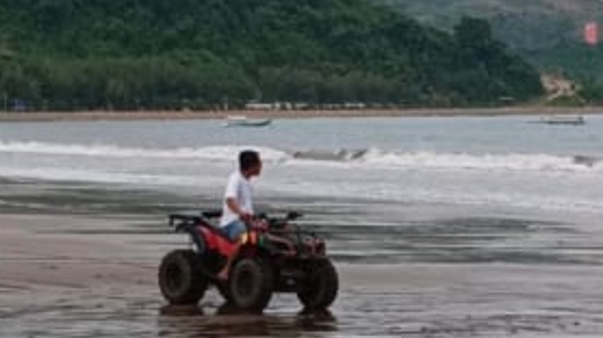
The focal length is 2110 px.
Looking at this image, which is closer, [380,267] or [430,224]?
[380,267]

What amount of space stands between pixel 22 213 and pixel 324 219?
5234mm

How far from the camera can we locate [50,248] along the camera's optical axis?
26.8m

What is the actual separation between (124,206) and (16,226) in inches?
286

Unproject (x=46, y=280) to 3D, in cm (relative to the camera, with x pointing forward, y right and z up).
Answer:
(2159, -259, -114)

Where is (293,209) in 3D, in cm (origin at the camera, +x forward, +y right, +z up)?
(3838, -14, -73)

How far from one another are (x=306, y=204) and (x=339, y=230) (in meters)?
9.41

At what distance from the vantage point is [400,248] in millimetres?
27335

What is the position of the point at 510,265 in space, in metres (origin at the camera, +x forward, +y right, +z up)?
(24.22, 2.41, -1.11)

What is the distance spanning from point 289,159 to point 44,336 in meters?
62.6

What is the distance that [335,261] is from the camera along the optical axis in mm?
24777

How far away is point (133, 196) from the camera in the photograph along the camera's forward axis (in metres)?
44.2

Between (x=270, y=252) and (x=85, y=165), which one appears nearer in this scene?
(x=270, y=252)

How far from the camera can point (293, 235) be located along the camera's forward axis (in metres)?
18.3

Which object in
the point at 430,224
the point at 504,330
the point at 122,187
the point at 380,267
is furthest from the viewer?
the point at 122,187

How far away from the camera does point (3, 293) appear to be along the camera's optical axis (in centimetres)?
1993

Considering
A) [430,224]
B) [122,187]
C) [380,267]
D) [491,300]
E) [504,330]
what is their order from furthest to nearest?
[122,187], [430,224], [380,267], [491,300], [504,330]

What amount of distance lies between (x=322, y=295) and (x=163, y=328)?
1.78 meters

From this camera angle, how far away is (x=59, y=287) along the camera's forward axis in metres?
20.8

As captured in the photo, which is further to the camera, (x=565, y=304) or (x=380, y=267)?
(x=380, y=267)

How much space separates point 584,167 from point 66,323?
1814 inches

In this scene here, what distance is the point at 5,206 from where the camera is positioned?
38358mm

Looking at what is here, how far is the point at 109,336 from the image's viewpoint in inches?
627
